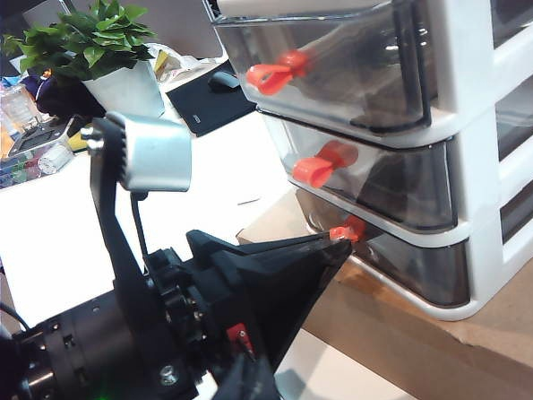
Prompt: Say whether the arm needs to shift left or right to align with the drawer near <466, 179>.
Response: right

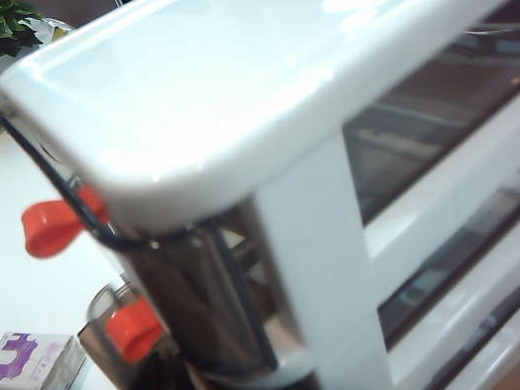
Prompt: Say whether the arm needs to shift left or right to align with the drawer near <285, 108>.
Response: right

